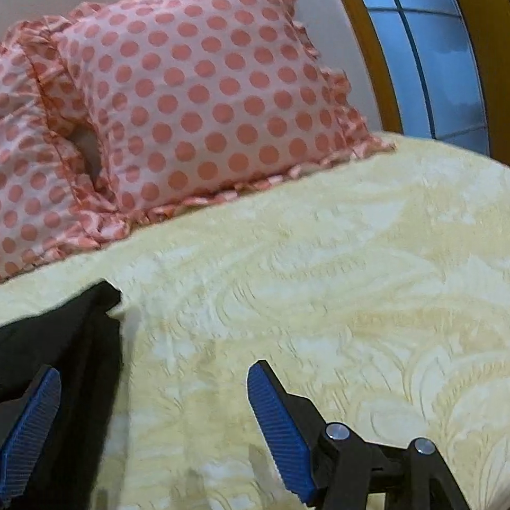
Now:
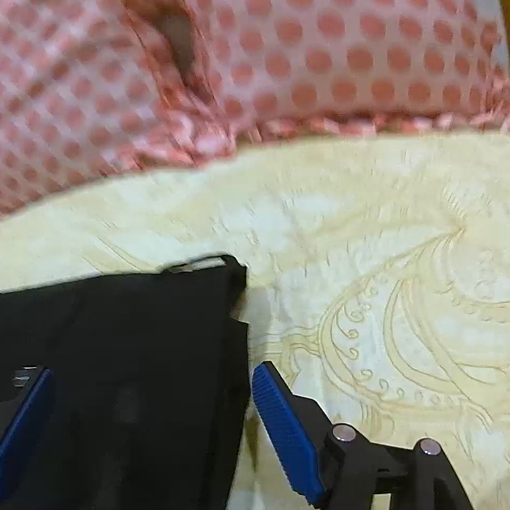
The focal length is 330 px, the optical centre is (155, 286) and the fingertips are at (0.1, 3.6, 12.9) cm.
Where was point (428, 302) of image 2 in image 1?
[253, 284]
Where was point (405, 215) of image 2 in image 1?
[243, 241]
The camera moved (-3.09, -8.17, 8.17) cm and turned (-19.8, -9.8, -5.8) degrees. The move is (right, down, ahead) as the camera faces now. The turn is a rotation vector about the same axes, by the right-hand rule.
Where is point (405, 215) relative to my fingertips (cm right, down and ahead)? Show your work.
Same point in image 1: (243, 241)
Lens distortion: too large to triangulate
Depth ≈ 17.4 cm
Right of the camera ≈ 17.2 cm
Down from the camera ≈ -4.9 cm
Offset = (right, down, depth) - fingertips = (17.2, -4.9, 17.4) - (0.1, 3.6, 12.9) = (17.1, -8.5, 4.5) cm
Between the fingers? no
